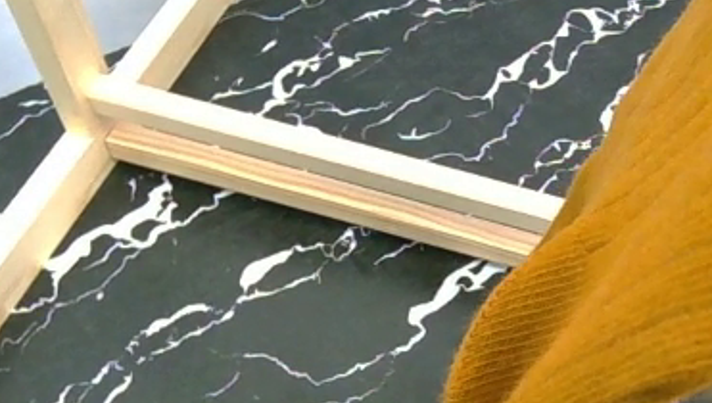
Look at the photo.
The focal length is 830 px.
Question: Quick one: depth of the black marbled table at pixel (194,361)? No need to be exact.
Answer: 0.35 m

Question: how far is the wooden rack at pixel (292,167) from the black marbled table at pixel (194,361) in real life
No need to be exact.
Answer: 0.09 m

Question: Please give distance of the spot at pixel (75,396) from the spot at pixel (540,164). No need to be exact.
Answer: 0.23 m

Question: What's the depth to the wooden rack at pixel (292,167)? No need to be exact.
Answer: 0.38 m

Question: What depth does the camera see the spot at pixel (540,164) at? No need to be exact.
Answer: 0.41 m

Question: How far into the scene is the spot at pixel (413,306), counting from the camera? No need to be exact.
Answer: 0.36 m

